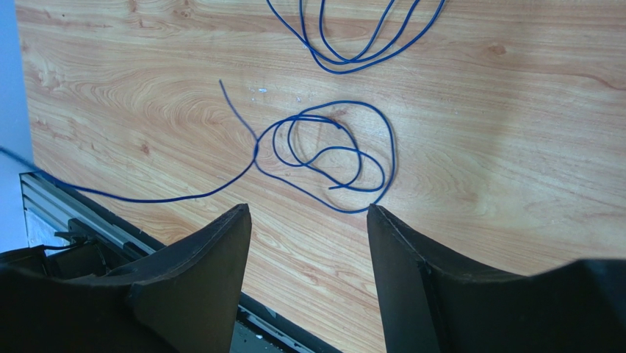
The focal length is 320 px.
measured distance the surface at (405,188) to the surface at (219,82): 198 millimeters.
measured distance the surface at (272,75) to the surface at (251,122): 48 millimeters.
measured distance the surface at (276,329) to the surface at (123,15): 389 millimeters.
